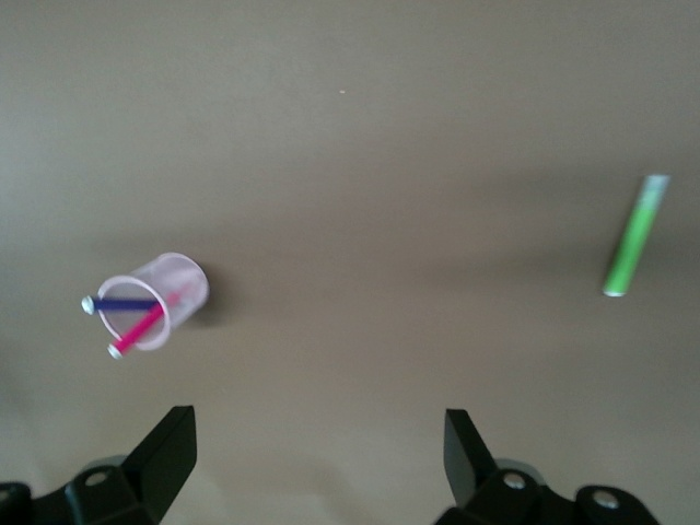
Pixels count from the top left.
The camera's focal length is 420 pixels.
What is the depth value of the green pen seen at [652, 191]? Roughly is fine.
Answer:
42 centimeters.
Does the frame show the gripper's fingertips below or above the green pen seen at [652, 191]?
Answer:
Below.
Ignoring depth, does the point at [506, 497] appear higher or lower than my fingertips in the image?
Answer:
Lower.
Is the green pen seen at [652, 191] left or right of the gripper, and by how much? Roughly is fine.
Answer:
32 centimeters right.
